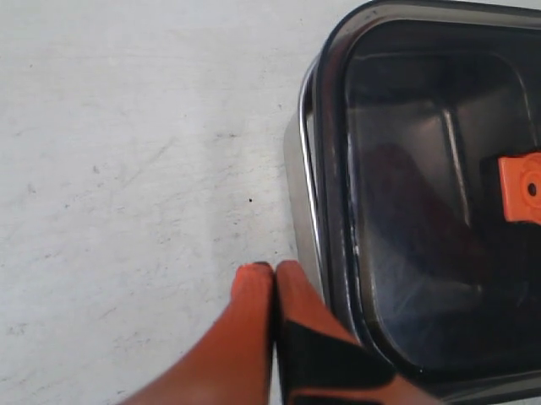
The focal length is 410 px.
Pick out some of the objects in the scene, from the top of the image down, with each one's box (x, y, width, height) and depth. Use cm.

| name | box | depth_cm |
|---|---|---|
| black plastic container | [286, 0, 255, 403] | 24.2 |
| orange plastic block | [499, 152, 42, 72] | 17.5 |

